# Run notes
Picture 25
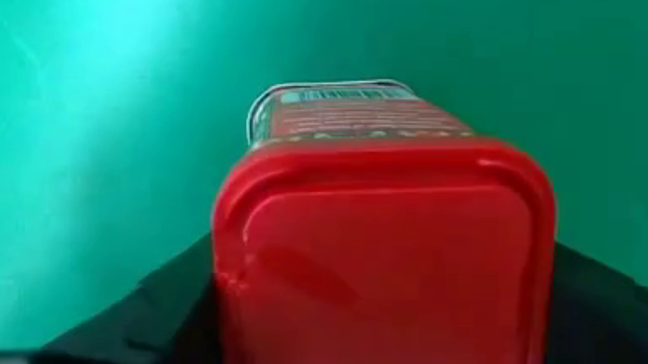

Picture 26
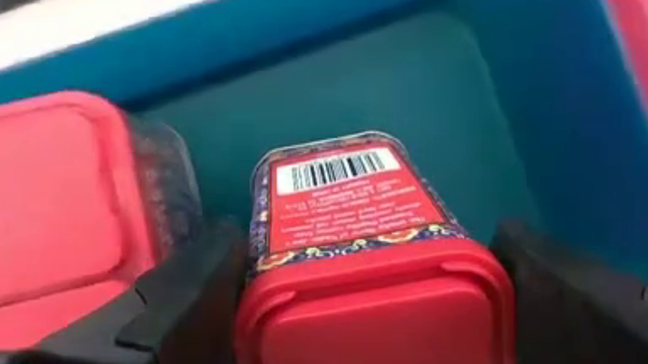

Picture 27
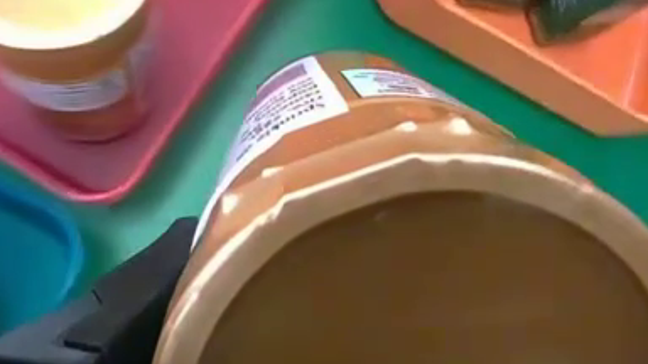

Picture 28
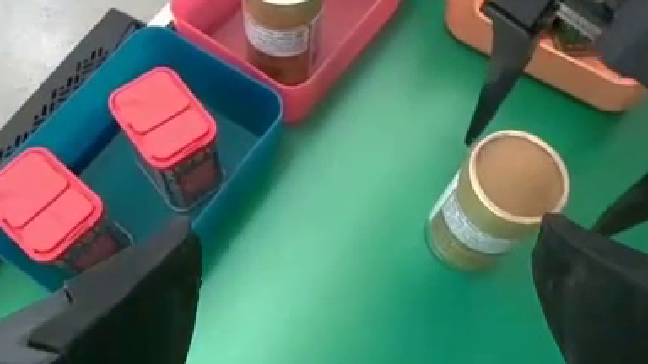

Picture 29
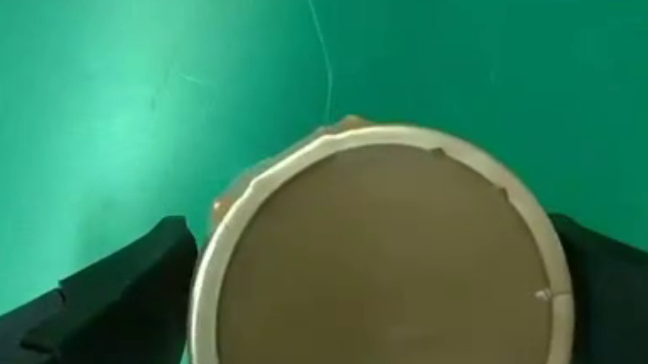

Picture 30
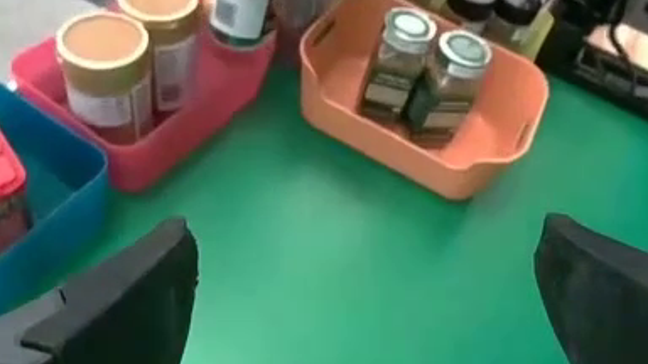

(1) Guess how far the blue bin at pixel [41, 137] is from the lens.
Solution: Somewhere near 40.1 centimetres.
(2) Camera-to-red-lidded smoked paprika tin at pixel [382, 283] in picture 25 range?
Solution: Roughly 7.7 centimetres from the viewpoint.
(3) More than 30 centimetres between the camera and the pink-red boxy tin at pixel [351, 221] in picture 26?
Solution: no
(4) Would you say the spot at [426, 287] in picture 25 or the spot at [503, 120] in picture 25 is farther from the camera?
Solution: I'd go with the spot at [503, 120] in picture 25.
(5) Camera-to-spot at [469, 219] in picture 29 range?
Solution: 8.9 centimetres from the camera.
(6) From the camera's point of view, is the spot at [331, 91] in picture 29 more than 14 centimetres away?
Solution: yes
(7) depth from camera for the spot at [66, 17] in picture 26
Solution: About 19.2 centimetres from the camera.
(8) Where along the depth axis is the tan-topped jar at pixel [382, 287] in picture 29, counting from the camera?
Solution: Maybe 9.2 centimetres.
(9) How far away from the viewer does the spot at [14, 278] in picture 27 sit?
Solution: The camera is 23.0 centimetres from the spot at [14, 278] in picture 27.
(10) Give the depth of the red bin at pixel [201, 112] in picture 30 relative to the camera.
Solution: The camera is 43.4 centimetres from the red bin at pixel [201, 112] in picture 30.
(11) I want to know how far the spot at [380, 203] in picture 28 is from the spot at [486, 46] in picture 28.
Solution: Straight line: 16.8 centimetres.
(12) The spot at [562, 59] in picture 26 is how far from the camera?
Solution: It's roughly 16.8 centimetres from the lens.
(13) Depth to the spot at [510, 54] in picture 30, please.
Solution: Estimated at 50.3 centimetres.
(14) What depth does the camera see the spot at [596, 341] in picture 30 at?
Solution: Around 8.8 centimetres.
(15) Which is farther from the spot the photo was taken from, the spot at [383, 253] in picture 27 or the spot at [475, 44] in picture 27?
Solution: I think the spot at [475, 44] in picture 27.
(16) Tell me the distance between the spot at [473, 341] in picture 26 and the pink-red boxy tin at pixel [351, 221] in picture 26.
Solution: Roughly 3.1 centimetres.
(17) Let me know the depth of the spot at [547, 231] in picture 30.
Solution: About 10.3 centimetres.
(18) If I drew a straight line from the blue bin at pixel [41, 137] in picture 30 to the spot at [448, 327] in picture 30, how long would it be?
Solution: 33.6 centimetres or so.
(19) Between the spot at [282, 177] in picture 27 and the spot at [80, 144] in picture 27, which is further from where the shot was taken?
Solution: The spot at [80, 144] in picture 27 lies farther out.
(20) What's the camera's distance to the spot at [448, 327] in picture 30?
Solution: The camera is 42.0 centimetres from the spot at [448, 327] in picture 30.
